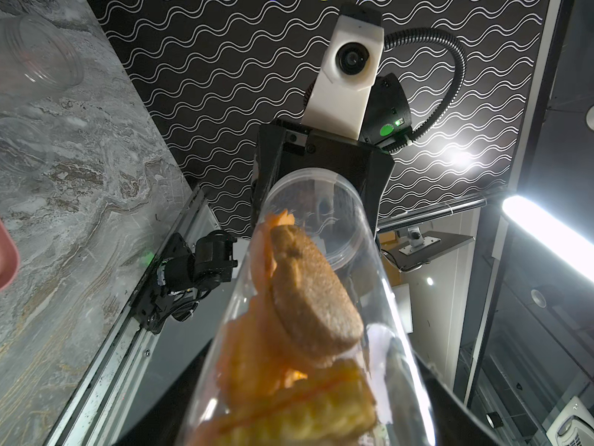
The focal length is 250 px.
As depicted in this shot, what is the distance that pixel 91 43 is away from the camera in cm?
46.5

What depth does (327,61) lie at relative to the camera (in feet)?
0.569

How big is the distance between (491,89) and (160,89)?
0.815 meters

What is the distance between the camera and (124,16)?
52.5cm

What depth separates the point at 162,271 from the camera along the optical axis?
0.494 m

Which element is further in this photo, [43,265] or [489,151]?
[489,151]

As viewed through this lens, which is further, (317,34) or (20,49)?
(317,34)

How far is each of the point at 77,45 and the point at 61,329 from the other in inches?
16.94

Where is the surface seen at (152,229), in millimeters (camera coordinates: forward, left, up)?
(523, 292, -10)

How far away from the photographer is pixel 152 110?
626 mm

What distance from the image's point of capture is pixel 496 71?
22.38 inches

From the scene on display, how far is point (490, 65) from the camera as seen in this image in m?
0.561

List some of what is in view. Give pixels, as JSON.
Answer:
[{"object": "empty clear jar", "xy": [36, 58]}, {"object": "clear lid", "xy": [16, 142]}]

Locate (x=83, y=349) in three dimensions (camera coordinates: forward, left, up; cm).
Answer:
(35.0, 27.9, -15.5)

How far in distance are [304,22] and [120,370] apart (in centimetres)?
69.1

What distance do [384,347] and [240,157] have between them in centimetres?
67.7

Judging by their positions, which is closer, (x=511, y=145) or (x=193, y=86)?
(x=193, y=86)

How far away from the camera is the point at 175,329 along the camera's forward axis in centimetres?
52.3
